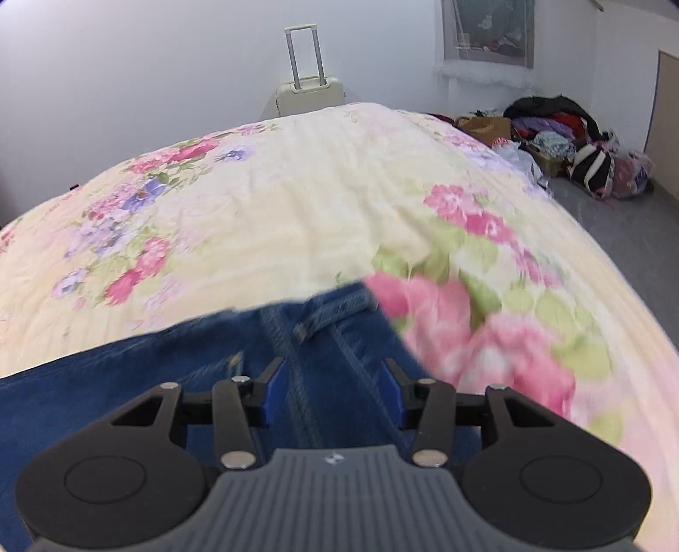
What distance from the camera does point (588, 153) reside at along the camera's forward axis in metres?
1.442

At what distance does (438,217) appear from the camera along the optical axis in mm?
342

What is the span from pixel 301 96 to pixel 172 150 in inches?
39.94

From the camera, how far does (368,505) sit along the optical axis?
43mm

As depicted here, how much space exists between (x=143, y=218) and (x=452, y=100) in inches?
81.87

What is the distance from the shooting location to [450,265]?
0.934ft

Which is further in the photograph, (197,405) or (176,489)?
(197,405)

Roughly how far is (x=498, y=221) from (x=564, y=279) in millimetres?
107

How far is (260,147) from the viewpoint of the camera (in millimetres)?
605

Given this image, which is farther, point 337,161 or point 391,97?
point 391,97

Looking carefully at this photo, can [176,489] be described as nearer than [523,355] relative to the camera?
Yes

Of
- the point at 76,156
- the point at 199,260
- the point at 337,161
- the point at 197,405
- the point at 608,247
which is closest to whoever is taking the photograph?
the point at 197,405

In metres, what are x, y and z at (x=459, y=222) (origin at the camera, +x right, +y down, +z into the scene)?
(0.129, -0.058, 0.331)

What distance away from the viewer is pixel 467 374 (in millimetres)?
226

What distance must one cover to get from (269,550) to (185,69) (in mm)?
1985

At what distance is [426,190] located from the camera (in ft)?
1.293

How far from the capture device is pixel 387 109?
2.309 ft

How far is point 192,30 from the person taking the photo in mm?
1249

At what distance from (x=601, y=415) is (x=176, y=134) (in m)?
2.064

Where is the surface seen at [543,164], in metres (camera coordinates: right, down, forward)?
(1.246, -0.693, 1.622)

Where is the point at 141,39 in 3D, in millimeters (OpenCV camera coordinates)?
(-1084, -1321, 1182)

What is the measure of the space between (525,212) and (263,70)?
1.668m

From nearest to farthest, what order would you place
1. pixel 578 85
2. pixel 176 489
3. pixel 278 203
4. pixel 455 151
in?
1. pixel 176 489
2. pixel 278 203
3. pixel 455 151
4. pixel 578 85
